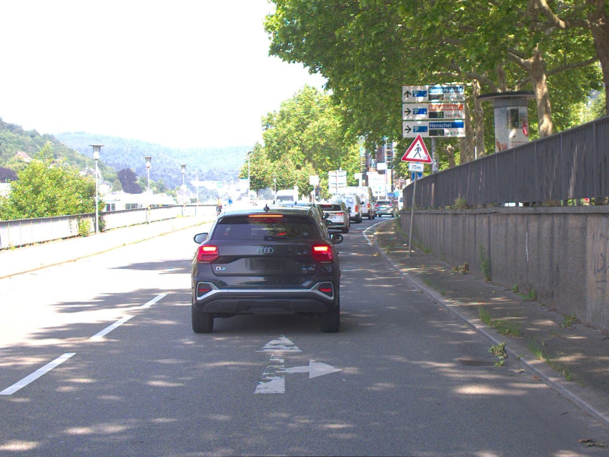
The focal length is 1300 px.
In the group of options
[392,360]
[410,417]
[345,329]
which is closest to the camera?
[410,417]

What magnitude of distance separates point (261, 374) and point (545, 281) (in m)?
8.09

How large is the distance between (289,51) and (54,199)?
65.7ft

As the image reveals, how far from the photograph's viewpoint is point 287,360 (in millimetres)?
12760

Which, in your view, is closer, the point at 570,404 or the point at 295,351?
the point at 570,404

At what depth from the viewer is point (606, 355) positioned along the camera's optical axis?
1225cm

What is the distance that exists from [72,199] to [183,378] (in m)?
46.8

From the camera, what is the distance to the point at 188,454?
795cm

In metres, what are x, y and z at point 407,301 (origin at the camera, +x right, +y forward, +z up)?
(1.57, 20.00, -1.12)

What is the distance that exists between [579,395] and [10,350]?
641 cm

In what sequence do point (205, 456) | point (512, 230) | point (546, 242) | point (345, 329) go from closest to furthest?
point (205, 456) < point (345, 329) < point (546, 242) < point (512, 230)

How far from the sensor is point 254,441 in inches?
329

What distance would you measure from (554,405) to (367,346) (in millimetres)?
4282

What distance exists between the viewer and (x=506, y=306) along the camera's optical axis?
17936 millimetres

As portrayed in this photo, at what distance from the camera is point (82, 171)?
6443 centimetres

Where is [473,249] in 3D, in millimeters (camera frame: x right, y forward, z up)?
(3562, 27433, -438)

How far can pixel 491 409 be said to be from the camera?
32.0ft

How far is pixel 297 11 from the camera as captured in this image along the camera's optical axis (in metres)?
38.2

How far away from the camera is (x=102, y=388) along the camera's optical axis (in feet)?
35.6

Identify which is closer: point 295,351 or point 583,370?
point 583,370

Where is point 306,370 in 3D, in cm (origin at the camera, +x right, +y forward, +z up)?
(2, 1204, -130)

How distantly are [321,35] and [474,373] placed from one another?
27.6m
